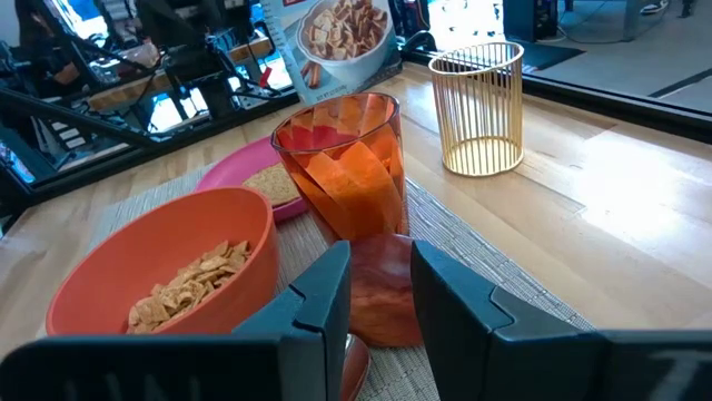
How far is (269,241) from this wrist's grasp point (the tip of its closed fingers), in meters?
0.14

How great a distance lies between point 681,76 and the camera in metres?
1.90

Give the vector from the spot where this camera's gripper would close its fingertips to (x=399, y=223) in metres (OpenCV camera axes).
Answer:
(0.024, -0.003, 0.159)

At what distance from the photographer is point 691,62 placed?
1.99 m

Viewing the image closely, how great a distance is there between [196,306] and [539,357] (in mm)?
183

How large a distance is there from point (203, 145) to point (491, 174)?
507 mm

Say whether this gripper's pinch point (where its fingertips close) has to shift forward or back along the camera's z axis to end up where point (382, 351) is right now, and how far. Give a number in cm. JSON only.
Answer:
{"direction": "forward", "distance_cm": 11.2}

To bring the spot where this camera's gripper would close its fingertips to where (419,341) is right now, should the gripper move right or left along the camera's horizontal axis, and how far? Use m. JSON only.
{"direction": "right", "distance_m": 0.028}

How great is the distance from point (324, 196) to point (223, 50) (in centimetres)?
46.6

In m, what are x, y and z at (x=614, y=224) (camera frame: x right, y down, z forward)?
(0.188, 0.016, 0.256)

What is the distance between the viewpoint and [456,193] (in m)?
0.33

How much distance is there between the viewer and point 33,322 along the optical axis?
0.35 m

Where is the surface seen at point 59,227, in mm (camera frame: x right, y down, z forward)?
(-425, 37, 517)

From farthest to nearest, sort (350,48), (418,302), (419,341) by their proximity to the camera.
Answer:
(350,48) > (419,341) > (418,302)

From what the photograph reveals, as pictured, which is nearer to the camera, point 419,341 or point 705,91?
point 419,341

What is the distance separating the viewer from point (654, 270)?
0.22 meters

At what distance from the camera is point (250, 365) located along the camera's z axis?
1.31 inches

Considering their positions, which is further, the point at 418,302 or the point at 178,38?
the point at 178,38

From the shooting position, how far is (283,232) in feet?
1.17

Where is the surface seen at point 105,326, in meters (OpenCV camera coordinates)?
(-0.167, 0.084, 0.241)

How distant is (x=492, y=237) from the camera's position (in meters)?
0.28

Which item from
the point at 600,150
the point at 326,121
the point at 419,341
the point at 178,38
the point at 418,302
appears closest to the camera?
the point at 418,302

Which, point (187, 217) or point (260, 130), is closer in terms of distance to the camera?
point (187, 217)

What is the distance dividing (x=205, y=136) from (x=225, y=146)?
86 mm

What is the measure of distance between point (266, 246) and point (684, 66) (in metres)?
2.69

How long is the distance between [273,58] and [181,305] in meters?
0.52

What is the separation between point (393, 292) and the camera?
191 millimetres
